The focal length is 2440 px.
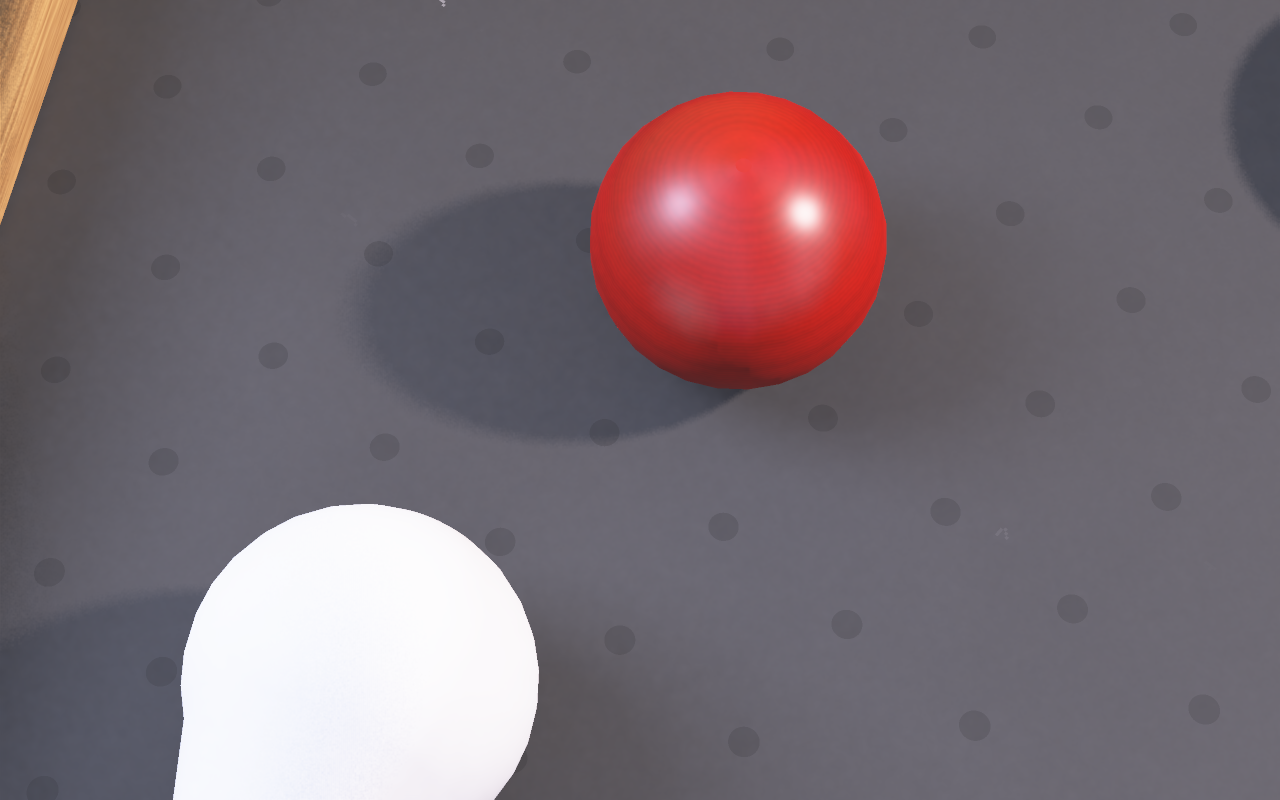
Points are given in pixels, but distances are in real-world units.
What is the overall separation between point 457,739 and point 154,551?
0.073 m

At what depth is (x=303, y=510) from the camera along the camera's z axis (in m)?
0.358

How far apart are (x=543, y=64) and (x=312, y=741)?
0.134 m

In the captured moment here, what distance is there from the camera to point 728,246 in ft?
1.087

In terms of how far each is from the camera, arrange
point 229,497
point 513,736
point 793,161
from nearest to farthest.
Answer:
point 513,736, point 793,161, point 229,497

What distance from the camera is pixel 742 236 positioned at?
1.087 feet

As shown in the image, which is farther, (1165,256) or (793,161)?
(1165,256)

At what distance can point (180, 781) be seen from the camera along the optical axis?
309mm

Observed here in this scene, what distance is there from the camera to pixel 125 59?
391mm

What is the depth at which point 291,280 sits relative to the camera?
0.374 metres

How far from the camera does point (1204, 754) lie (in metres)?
0.342

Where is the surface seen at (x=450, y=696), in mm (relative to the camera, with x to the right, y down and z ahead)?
(-24, 37, 303)

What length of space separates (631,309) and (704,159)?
0.078 feet

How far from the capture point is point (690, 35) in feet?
1.290

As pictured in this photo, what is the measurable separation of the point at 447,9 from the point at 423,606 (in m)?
0.127

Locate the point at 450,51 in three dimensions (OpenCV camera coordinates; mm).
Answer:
(-30, -56, 392)

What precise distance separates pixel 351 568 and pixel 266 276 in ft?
0.271

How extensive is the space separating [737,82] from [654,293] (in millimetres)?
65

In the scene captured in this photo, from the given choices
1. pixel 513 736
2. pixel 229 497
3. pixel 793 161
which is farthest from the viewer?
pixel 229 497

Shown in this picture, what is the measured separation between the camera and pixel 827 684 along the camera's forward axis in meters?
0.347

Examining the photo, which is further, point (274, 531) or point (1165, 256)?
point (1165, 256)

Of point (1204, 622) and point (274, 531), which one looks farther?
point (1204, 622)

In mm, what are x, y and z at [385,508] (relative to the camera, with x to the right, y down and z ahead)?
(-33, 14, 320)
